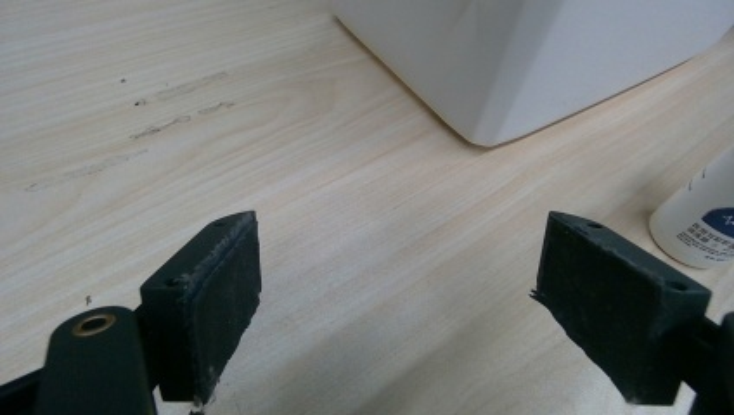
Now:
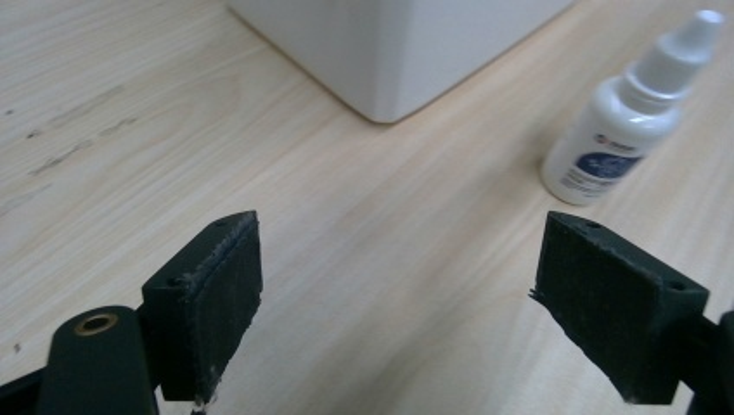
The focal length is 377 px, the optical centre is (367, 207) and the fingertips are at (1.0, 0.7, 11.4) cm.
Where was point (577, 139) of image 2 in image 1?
[707, 189]
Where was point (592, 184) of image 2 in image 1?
[720, 244]
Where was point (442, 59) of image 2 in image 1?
[558, 88]
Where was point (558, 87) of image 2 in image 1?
[667, 140]
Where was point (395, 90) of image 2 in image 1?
[504, 111]
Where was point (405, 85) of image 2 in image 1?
[516, 108]
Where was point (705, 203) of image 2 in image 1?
out of view
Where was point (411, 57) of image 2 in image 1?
[533, 78]
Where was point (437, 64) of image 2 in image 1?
[551, 93]
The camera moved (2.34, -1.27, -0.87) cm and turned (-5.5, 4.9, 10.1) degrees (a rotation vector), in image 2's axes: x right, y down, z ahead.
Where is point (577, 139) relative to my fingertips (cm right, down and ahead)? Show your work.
Match in image 1: (707, 189)
Lens distortion: small
Without the rotation = (707, 189) rotated by (5.5, -4.9, -10.1) degrees = (647, 101)
Shift in x = 647 − 577 = 70 px
Pixels from centre = 647 − 367 = 280 px
Depth = (focal length × move right − pixels from centre × move ahead) ÷ shift = (377 × 2.34 − 280 × (-0.87)) ÷ 70 = (882.18 − (-243.6)) ÷ 70 = 1125.78 ÷ 70 = 16.1 cm
Right of the camera ≈ 9.1 cm
Down from the camera ≈ -3.0 cm
Offset = (right, down, depth) − fingertips = (9.1, -3.0, 16.1) − (1.0, 0.7, 11.4) = (8.1, -3.7, 4.7) cm
Between the fingers? no
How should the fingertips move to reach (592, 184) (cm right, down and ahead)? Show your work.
Match in image 1: (720, 244)
Lens distortion: small
Without the rotation = (720, 244) rotated by (5.5, -4.9, -10.1) degrees = (663, 151)
Shift in x = 663 − 592 = 71 px
Pixels from centre = 663 − 367 = 296 px
Depth = (focal length × move right − pixels from centre × move ahead) ÷ shift = (377 × 2.34 − 296 × (-0.87)) ÷ 71 = (882.18 − (-257.52)) ÷ 71 = 1139.7 ÷ 71 = 16.1 cm
Right of the camera = (x − centre x) × depth ÷ focal length = (592 − 367) × 16.1 ÷ 377 = 9.6 cm
Down from the camera = (y − centre y) × depth ÷ focal length = (184 − 207) × 16.1 ÷ 377 = -1.0 cm
Offset = (right, down, depth) − fingertips = (9.6, -1.0, 16.1) − (1.0, 0.7, 11.4) = (8.6, -1.7, 4.7) cm
Between the fingers? no
